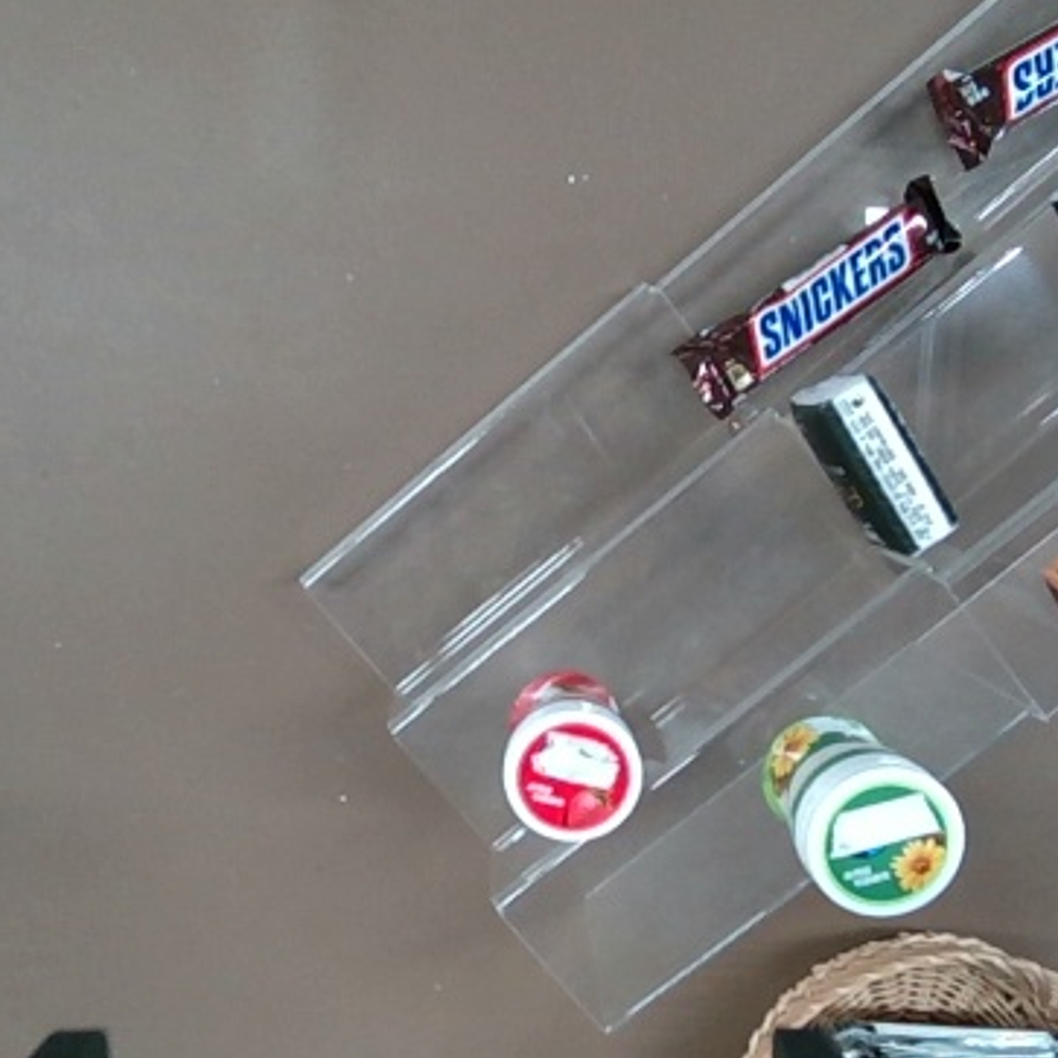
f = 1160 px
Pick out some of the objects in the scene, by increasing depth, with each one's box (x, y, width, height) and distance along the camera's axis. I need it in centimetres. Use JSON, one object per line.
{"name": "white round container", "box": [764, 720, 201, 198], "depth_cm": 37.1}
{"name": "white round container", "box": [501, 673, 143, 169], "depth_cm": 39.8}
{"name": "small black box", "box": [790, 376, 169, 181], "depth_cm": 42.7}
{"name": "brown candy bar", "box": [673, 178, 289, 239], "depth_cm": 51.5}

